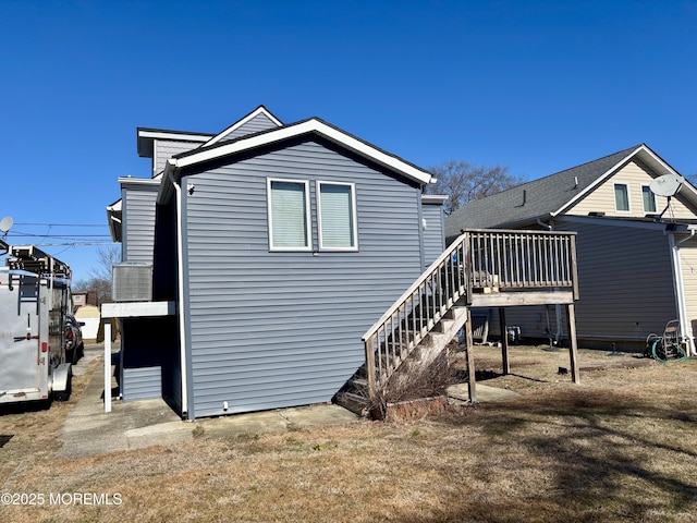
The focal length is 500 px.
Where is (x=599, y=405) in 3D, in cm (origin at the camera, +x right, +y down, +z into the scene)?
(376, 216, 743)

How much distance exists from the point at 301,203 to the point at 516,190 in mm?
15877

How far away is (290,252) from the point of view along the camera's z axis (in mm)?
8547

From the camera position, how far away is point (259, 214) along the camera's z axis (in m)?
8.43

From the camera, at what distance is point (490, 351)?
52.5 feet

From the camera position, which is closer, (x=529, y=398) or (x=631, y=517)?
(x=631, y=517)

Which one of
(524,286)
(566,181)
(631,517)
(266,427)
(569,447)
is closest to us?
(631,517)

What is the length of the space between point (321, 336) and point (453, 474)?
4.22m

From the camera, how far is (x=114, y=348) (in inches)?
886

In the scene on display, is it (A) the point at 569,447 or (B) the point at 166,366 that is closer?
(A) the point at 569,447

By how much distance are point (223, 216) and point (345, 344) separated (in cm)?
307

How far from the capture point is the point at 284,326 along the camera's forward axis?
8.41 meters

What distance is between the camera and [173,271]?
380 inches

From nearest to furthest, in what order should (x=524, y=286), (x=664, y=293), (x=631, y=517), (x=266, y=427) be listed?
(x=631, y=517), (x=266, y=427), (x=524, y=286), (x=664, y=293)

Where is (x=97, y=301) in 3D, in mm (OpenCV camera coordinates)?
(-22808, 3612, 45094)

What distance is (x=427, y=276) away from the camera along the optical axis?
25.6 ft

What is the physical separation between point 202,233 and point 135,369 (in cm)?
371

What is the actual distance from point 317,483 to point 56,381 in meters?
6.96

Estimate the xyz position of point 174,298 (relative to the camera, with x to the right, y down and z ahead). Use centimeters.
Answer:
(-329, 69, 941)

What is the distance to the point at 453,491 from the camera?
172 inches

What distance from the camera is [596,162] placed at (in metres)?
18.6

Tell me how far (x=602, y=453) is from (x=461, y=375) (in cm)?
510
